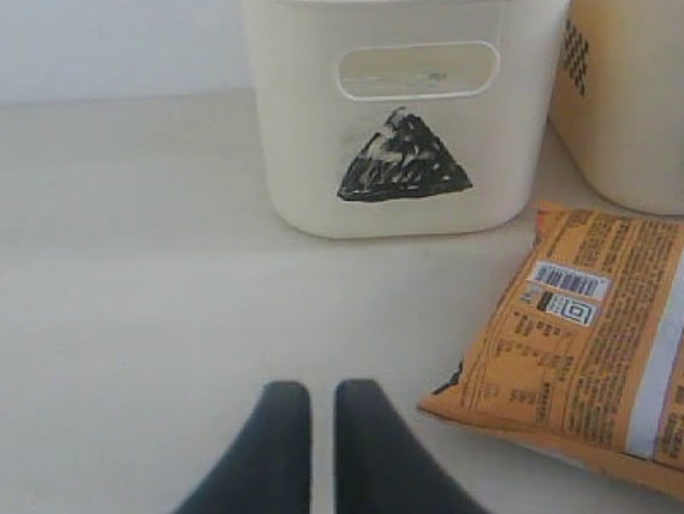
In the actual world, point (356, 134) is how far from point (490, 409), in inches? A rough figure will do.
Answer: 7
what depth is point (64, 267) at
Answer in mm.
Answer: 480
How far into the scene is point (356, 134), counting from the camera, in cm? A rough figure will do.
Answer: 44
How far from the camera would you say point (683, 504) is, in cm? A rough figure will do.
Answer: 34
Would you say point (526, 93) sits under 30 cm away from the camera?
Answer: No.
